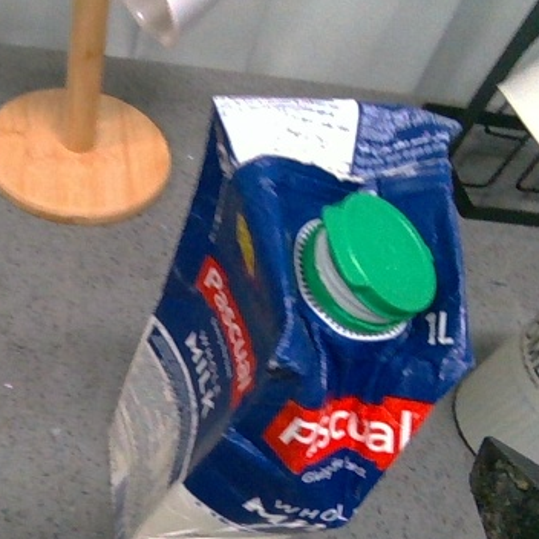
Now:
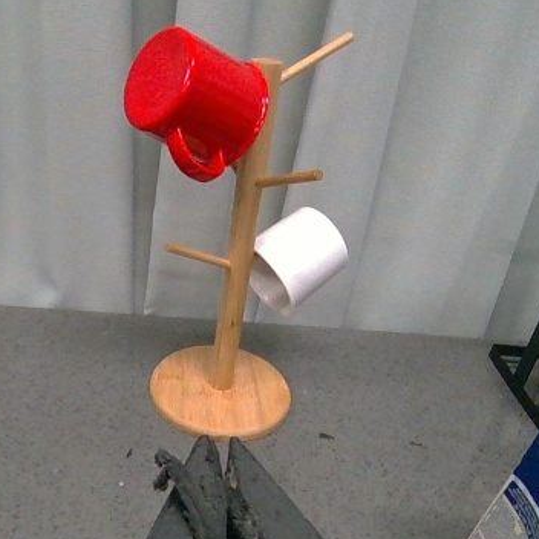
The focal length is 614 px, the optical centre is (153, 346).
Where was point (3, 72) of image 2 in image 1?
out of view
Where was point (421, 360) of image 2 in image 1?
hidden
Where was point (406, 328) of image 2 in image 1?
[324, 76]
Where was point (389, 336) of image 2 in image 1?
[303, 85]
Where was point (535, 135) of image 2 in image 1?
out of view
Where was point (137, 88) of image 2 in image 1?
out of view
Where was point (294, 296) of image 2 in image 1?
[179, 16]
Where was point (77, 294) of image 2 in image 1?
out of view
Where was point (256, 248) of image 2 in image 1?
out of view
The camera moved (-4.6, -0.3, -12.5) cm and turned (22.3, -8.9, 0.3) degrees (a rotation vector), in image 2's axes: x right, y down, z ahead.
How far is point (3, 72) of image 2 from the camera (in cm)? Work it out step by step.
Match in image 1: out of view, so can't triangulate
Depth by eye ≈ 56.6 cm
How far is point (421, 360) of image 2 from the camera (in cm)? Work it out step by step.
Match in image 1: hidden, so can't triangulate
Depth by eye ≈ 65.4 cm
